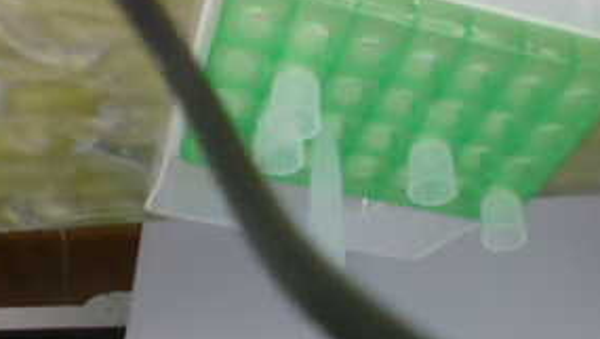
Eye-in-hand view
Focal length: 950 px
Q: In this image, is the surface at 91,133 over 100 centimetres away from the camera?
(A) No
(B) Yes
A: (A) No
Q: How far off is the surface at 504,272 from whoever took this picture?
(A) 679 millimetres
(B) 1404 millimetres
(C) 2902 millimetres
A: (A) 679 millimetres
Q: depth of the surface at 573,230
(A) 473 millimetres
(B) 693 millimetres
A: (B) 693 millimetres
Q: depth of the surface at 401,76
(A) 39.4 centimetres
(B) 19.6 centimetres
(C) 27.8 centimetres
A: (C) 27.8 centimetres
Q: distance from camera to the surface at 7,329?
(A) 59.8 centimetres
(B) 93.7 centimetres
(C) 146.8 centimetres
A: (B) 93.7 centimetres
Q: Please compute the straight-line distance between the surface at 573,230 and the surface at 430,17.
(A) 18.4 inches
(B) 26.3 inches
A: (A) 18.4 inches
